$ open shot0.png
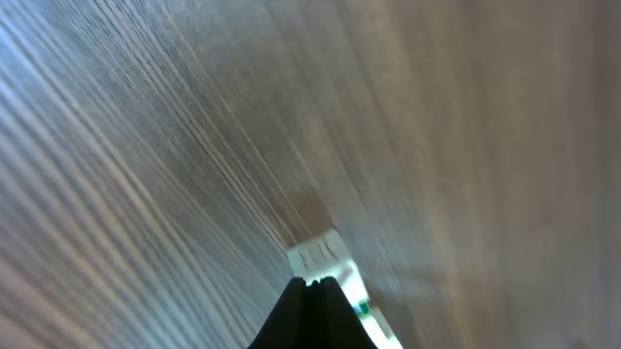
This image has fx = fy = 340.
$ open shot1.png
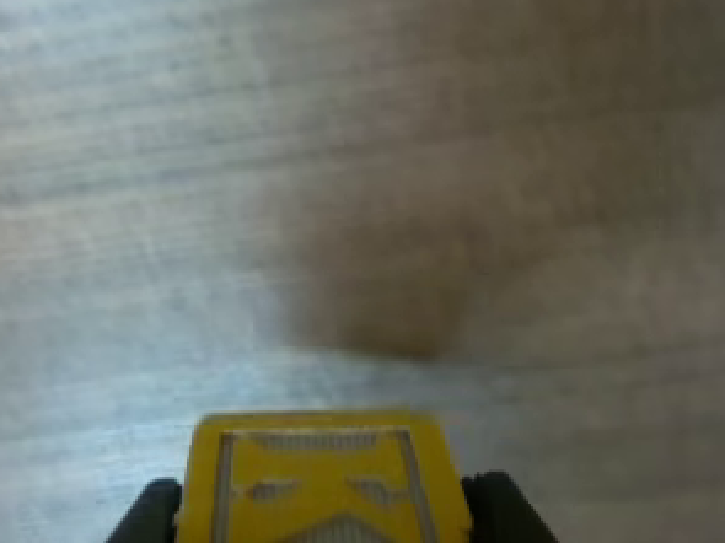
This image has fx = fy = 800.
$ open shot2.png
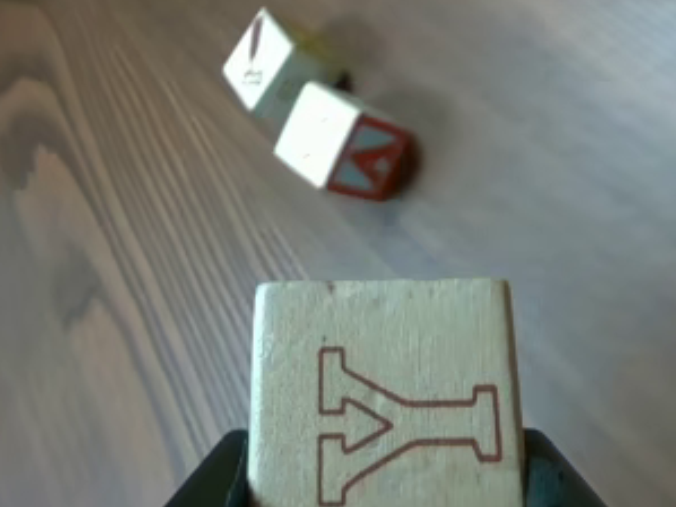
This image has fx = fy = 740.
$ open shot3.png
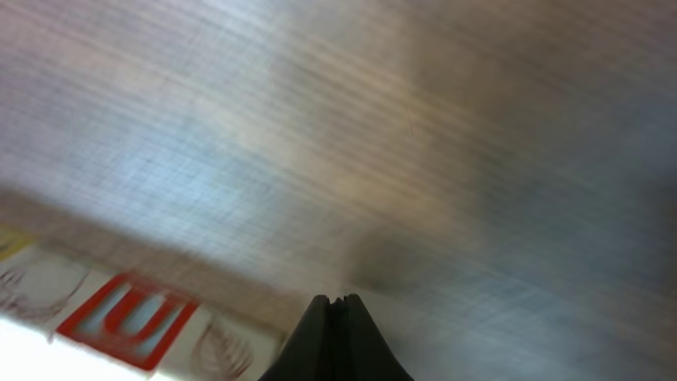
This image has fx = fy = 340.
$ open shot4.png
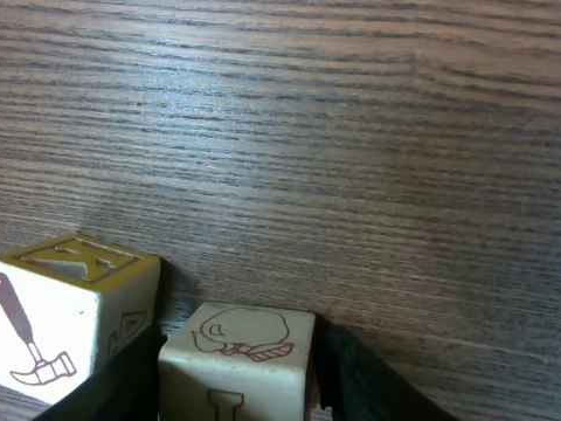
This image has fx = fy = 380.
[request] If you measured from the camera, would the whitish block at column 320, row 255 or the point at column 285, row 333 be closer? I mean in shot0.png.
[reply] The point at column 285, row 333
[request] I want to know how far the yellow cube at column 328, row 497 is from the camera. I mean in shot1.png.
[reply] Around 0.088 metres
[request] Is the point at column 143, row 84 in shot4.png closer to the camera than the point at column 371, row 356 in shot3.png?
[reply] No
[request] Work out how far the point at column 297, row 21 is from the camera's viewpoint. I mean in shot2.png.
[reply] Around 0.309 metres
